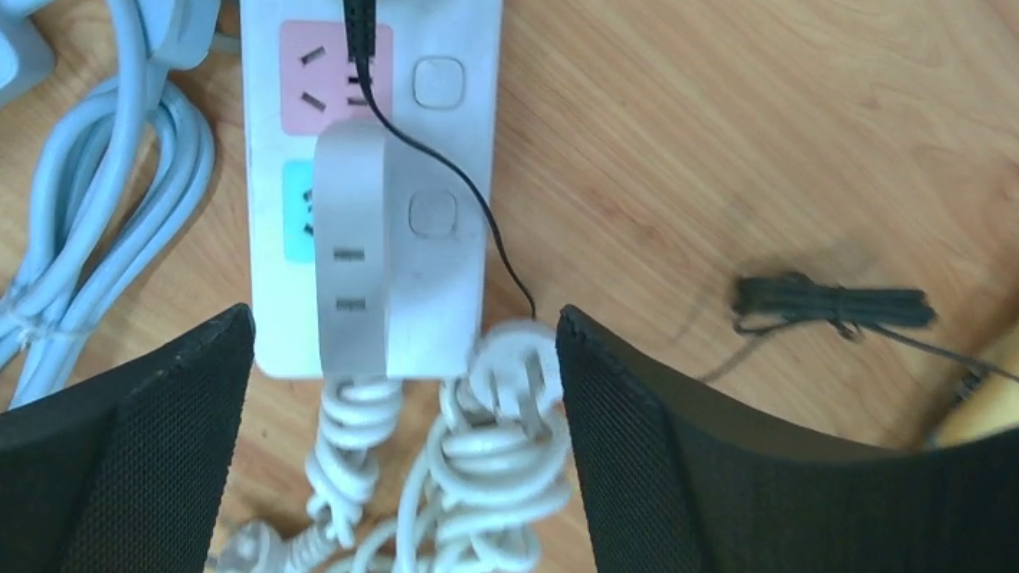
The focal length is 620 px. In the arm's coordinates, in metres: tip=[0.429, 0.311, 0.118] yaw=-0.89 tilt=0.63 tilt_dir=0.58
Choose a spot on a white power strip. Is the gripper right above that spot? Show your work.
White power strip: at (441, 23)
Going straight down, the gripper lands at: (398, 252)
Gap right in the picture ≈ 0.013 m
Gap up in the picture ≈ 0.072 m
Picture right, in the arm's axes = (cos(yaw), sin(yaw)) = (cos(-0.89), sin(-0.89)) = (0.629, -0.777)
Picture up, in the arm's axes = (-sin(yaw), cos(yaw)) = (0.777, 0.629)
Move = gap right * picture right + gap up * picture up = 0.013 * (0.629, -0.777) + 0.072 * (0.777, 0.629) = (0.064, 0.035) m
Goal = tip + move = (0.429, 0.311) + (0.064, 0.035) = (0.493, 0.346) m
Length of the move = sqrt(0.064^2 + 0.035^2) = 0.073 m
Lined up (within 0.02 m)? 0.073 >= 0.02, so no
